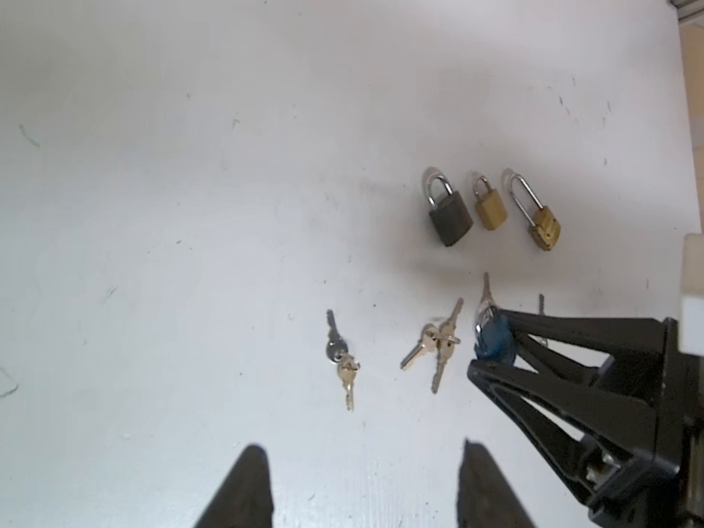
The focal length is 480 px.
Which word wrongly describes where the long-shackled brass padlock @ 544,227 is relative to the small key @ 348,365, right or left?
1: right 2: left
2
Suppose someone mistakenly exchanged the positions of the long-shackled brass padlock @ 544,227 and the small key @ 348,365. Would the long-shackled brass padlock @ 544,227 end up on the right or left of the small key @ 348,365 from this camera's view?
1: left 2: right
1
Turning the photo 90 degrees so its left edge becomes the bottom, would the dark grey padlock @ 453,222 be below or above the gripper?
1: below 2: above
2
